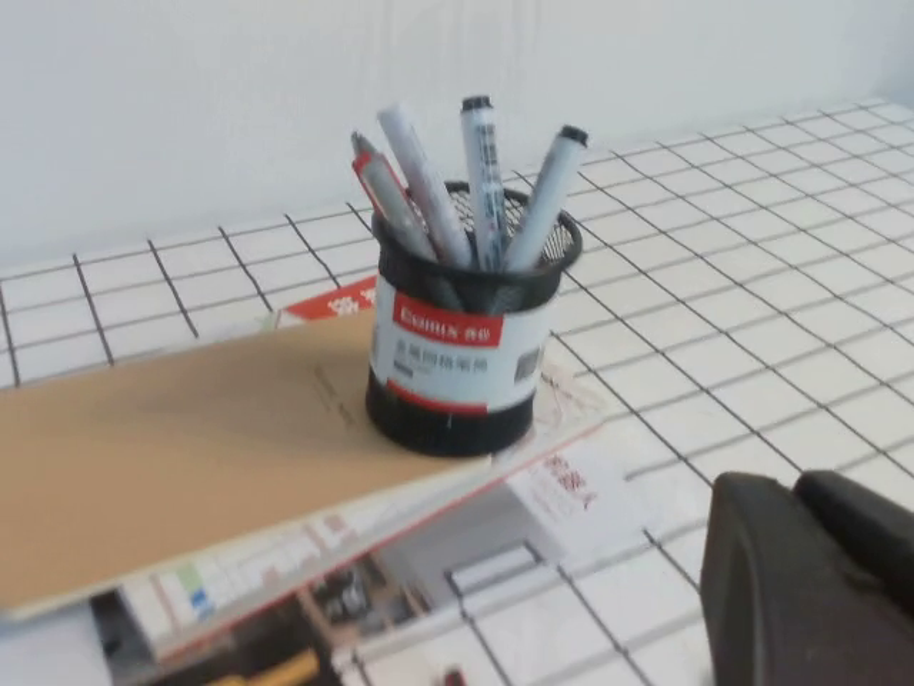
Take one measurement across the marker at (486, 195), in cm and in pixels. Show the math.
Physical size ≈ 6.8 cm
Edge pixels: (475, 96), (495, 271)
Size in pixels = √((495 − 475)² + (271 − 96)²) = 176 px
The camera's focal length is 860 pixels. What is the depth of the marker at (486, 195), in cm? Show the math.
Depth = focal length × physical size / size in pixels = 860 × 6.8 / 176 = 33.2 cm
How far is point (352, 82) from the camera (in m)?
0.570
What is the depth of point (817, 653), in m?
0.065
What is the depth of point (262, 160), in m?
0.574
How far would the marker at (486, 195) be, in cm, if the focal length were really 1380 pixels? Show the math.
Depth = focal length × physical size / size in pixels = 1380 × 6.8 / 176 = 53.3 cm
